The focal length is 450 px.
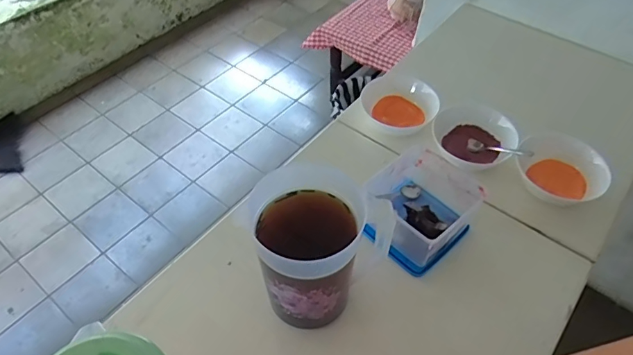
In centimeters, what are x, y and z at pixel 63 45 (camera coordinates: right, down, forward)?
(-120.9, -63.2, 215.3)

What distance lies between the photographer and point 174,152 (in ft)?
6.517

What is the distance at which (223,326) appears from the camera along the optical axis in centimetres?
62.8

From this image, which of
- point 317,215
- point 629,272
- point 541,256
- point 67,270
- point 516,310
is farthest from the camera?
point 67,270

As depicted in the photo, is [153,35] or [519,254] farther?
[153,35]

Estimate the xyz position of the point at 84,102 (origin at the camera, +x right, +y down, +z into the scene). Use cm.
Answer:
(-113.6, -36.5, 220.3)

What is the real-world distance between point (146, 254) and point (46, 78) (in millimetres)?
1160

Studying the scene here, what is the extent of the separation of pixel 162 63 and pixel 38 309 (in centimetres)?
141.0

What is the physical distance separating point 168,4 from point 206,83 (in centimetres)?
59.9

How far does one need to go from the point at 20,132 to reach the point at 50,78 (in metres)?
0.316

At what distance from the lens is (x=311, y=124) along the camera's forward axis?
7.274 ft

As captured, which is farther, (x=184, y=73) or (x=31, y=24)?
(x=184, y=73)

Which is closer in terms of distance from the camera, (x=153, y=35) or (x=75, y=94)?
(x=75, y=94)

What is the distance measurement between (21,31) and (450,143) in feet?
6.512

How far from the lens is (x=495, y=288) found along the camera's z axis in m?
0.667

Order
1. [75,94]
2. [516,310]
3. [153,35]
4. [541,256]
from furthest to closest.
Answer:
1. [153,35]
2. [75,94]
3. [541,256]
4. [516,310]

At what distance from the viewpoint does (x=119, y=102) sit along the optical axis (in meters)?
2.205

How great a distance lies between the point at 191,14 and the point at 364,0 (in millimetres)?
1244

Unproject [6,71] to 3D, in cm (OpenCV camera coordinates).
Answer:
(-138.7, -47.4, 201.6)

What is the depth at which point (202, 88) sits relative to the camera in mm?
2296

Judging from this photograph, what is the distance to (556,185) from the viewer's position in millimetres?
788

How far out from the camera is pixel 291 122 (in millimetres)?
2166

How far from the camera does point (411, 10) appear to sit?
1.723 m
